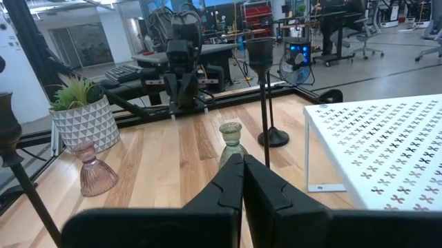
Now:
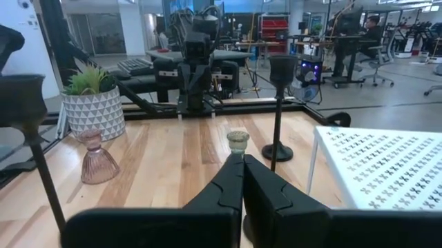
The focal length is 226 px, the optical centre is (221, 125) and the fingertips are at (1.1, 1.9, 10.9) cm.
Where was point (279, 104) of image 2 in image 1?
[263, 90]
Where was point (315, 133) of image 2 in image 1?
[305, 113]
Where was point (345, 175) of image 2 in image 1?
[336, 150]
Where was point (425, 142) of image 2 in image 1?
[413, 107]
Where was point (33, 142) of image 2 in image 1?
[12, 163]
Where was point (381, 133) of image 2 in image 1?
[370, 104]
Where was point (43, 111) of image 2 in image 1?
[17, 129]
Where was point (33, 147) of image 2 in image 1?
[13, 167]
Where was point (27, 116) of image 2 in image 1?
[2, 137]
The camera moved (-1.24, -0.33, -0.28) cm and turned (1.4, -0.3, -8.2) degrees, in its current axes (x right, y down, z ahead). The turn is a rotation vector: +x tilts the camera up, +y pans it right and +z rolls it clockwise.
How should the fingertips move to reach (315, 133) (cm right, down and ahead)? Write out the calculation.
Match in image 1: (305, 113)
Lens distortion: small
With the camera's turn undone = (305, 113) rotated by (-1.4, 0.3, 8.2) degrees = (307, 131)
Shift in x = 307 − 315 = -8 px, too small to triangulate
Estimated depth ≈ 29.7 cm
Right of the camera ≈ 12.5 cm
Down from the camera ≈ 1.0 cm
Offset = (right, down, depth) − fingertips = (12.5, 1.0, 29.7) − (1.1, 1.9, 10.9) = (11.4, -0.9, 18.8) cm
Would closing now pinch that exact spot? no
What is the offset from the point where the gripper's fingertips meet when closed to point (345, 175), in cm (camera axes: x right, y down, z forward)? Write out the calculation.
Match in image 1: (336, 150)
Lens distortion: small
With the camera's turn undone = (336, 150) rotated by (-1.4, 0.3, 8.2) degrees = (333, 172)
Shift in x = 333 − 345 = -12 px
Pixels from centre = 333 − 221 = 112 px
Depth = (focal length × move right − pixels from centre × move ahead) / shift = (226 × (-1.24) − 112 × (-0.28)) / (-12) = (-280.24 − (-31.36)) / (-12) = -248.88 / (-12) = 20.7 cm
Right of the camera ≈ 11.5 cm
Down from the camera ≈ 4.7 cm
Offset = (right, down, depth) − fingertips = (11.5, 4.7, 20.7) − (1.1, 1.9, 10.9) = (10.4, 2.8, 9.8) cm
Would closing now pinch that exact spot? no
